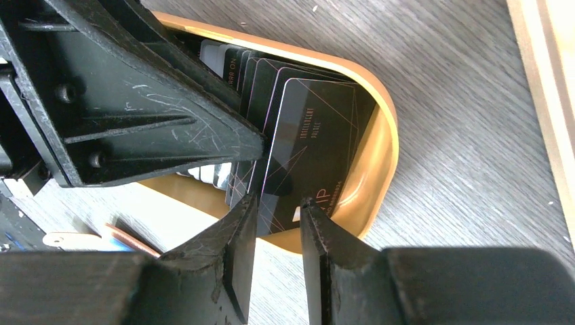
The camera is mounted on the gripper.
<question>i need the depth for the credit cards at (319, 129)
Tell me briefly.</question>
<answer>Its depth is about 5.4 inches.</answer>
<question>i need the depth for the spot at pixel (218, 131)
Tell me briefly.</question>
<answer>Its depth is about 4.9 inches.</answer>
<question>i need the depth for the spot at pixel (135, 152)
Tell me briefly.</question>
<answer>Its depth is about 5.0 inches.</answer>
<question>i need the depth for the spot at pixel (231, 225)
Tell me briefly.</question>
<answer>Its depth is about 4.0 inches.</answer>
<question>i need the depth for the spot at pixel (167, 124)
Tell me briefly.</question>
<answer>Its depth is about 4.7 inches.</answer>
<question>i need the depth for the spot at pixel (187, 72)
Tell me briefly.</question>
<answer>Its depth is about 5.1 inches.</answer>
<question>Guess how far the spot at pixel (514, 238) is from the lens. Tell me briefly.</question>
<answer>6.1 inches.</answer>
